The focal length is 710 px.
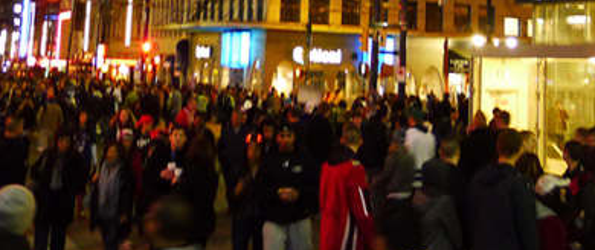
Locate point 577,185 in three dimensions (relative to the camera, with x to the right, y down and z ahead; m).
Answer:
(2.59, 0.56, 6.34)

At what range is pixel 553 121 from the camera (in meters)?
16.3

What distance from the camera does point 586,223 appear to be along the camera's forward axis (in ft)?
16.7

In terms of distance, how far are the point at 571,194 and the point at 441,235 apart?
1.60m

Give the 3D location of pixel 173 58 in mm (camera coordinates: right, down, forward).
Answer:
(-10104, -5454, 58742)

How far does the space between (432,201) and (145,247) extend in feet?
17.1

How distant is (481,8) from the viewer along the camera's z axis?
47.6 metres

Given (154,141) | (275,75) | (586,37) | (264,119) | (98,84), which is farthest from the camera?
(275,75)

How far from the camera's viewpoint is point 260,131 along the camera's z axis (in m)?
11.5

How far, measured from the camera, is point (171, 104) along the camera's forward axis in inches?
1002

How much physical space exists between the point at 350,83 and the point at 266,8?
8.09 meters

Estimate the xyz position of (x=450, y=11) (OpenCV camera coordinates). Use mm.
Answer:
(10431, -7737, 47088)

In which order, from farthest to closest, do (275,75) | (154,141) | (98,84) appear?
1. (275,75)
2. (98,84)
3. (154,141)

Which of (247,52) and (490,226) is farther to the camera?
(247,52)

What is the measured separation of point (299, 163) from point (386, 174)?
1.33 m

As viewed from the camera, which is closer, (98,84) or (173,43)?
(98,84)

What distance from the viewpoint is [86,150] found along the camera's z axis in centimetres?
868

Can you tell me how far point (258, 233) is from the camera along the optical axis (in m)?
7.21

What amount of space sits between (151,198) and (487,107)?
11653 millimetres

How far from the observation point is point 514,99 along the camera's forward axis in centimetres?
1719

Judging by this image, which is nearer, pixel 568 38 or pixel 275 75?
pixel 568 38

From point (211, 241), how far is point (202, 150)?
3.21 metres

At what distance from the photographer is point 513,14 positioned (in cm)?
4692
